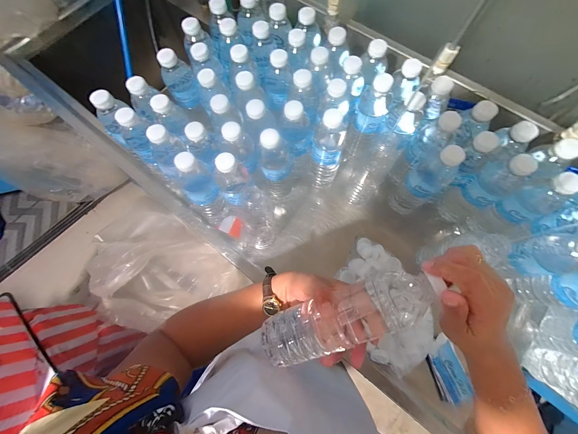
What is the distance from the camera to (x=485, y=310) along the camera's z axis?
215mm

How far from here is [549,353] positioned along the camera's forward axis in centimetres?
47.5

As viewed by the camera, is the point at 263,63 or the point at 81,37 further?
the point at 81,37

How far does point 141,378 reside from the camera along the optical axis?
0.829 ft

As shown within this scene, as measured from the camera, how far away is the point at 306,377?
0.319m

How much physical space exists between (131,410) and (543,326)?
26.82 inches

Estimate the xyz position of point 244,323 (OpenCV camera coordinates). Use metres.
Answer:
(-0.064, 0.153, 0.360)

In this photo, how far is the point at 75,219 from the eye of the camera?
151.7cm

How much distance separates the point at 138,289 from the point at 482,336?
1191 mm

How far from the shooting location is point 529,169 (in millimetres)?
360

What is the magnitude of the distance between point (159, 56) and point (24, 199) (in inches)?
71.29

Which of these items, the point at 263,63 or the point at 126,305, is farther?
the point at 126,305

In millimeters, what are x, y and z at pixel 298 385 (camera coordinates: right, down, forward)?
(11, 197, 291)

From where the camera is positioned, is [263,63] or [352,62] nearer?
[352,62]

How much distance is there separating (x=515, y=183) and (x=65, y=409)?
0.636m

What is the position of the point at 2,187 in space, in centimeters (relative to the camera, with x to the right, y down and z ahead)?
(-165.0, -16.7, 143.2)

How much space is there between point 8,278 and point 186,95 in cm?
173.3

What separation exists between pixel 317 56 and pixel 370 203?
31.7cm

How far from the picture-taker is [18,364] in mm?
643

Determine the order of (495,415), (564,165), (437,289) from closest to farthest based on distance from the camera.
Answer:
1. (437,289)
2. (495,415)
3. (564,165)

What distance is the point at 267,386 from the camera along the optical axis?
254 millimetres

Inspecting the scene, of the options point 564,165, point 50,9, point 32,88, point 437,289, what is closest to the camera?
point 437,289

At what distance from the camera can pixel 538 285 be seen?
47.7cm
